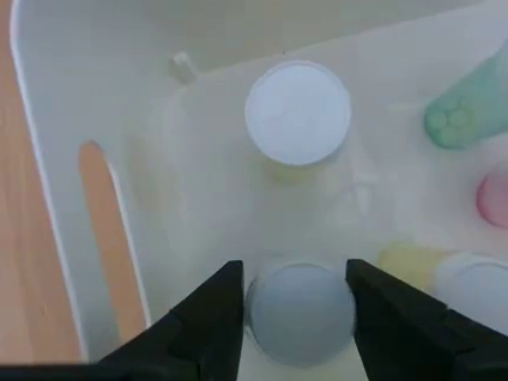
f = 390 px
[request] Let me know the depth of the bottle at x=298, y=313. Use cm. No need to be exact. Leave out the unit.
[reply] 9
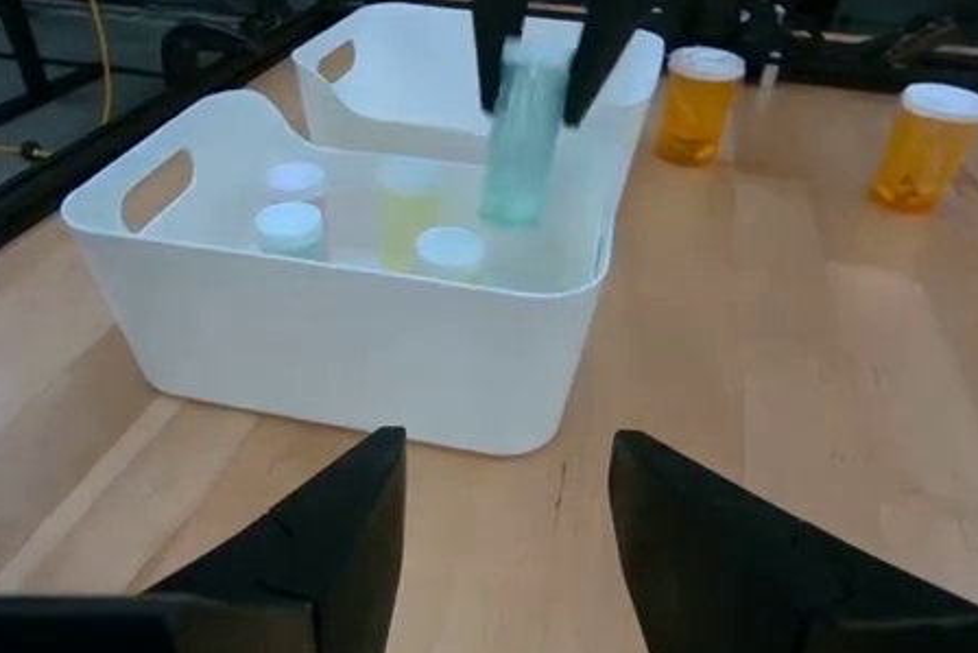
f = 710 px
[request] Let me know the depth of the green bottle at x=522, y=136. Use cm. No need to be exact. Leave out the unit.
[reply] 25
